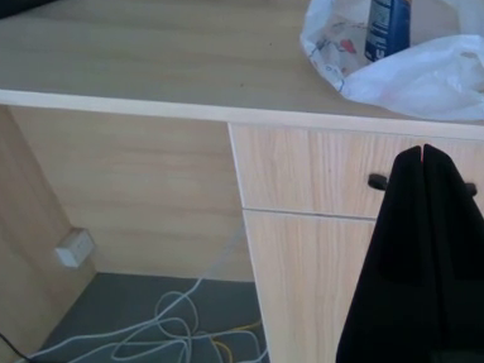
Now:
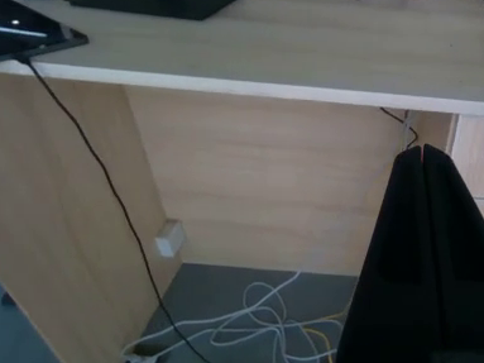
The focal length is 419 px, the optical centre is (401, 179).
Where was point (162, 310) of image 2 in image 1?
[66, 323]
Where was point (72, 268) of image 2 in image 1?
out of view
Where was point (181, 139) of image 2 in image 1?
[69, 146]
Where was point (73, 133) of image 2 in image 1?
out of view
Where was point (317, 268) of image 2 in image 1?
[237, 277]
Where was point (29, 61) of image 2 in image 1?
out of view
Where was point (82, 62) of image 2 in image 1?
out of view
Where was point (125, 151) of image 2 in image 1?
[3, 158]
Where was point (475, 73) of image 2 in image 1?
[270, 76]
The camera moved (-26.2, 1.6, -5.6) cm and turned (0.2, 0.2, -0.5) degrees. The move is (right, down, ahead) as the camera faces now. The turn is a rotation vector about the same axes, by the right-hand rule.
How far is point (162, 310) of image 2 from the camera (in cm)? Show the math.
In image 1: (66, 323)
Lens distortion: too large to triangulate
Depth by eye ~ 125.7 cm
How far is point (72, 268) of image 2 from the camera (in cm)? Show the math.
In image 1: out of view, so can't triangulate
Depth by eye ~ 91.3 cm
